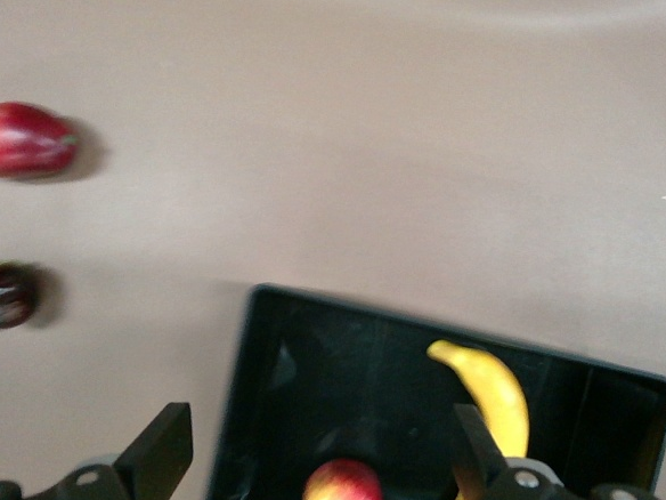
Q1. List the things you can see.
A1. tray, banana, red-and-yellow apple, shiny red item, dark round item, gripper fingers

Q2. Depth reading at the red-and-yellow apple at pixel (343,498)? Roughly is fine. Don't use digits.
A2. thirty-five centimetres

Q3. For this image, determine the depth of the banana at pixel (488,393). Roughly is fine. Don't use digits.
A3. thirty-seven centimetres

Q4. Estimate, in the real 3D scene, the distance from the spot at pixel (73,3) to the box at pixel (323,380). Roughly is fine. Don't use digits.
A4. forty-four centimetres

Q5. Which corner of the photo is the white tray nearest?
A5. The tray is black, not white, and it is nearest the bottom right corner.

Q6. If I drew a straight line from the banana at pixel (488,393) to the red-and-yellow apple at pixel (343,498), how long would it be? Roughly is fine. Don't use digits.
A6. fifteen centimetres

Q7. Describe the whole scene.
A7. A dark tray sits on a pale surface, with a banana and a red-and-yellow apple in view within its edges. A shiny red item with a green tip and a dark round item are at the left edge, outside the tray. Two black gripper fingers reach in from the bottom.

